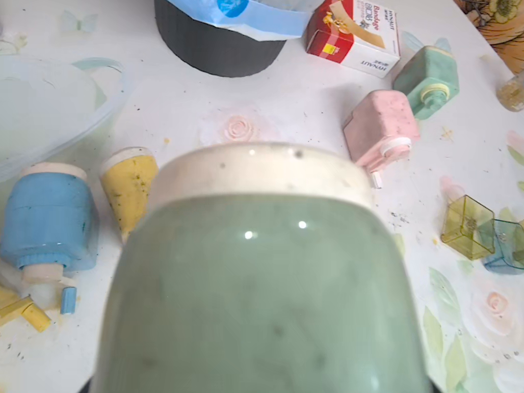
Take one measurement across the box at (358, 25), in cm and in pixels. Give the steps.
Real size ~ 11.2 cm
Opposite edges: (345, 65), (367, 1)
Size in the image = sqrt((367 - 345)**2 + (65 - 1)**2) = 68 px
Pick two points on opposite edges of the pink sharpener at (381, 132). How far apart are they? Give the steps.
Real size ~ 8.4 cm
Opposite edges: (354, 109), (407, 155)
Size in the image = sqrt((407 - 354)**2 + (155 - 109)**2) = 70 px
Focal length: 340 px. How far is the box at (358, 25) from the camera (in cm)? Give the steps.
Depth = focal length * real size / size in the image = 340 * 11.2 / 68 = 56.0 cm
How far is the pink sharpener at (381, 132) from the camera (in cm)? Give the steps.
Depth = focal length * real size / size in the image = 340 * 8.4 / 70 = 40.8 cm
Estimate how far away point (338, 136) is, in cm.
46.9
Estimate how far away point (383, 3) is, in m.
0.647
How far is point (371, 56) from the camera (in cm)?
51.5
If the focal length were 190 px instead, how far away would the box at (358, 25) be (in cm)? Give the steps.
Depth = focal length * real size / size in the image = 190 * 11.2 / 68 = 31.3 cm
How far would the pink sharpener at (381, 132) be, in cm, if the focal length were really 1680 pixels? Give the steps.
Depth = focal length * real size / size in the image = 1680 * 8.4 / 70 = 201.6 cm
